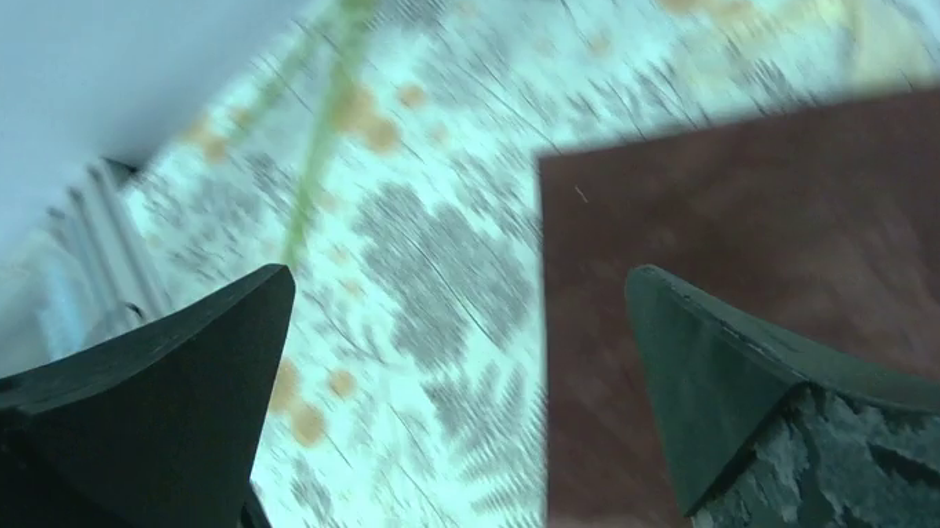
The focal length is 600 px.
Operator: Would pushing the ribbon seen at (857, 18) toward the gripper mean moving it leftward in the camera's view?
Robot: yes
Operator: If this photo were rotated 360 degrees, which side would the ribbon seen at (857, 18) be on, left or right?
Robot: right
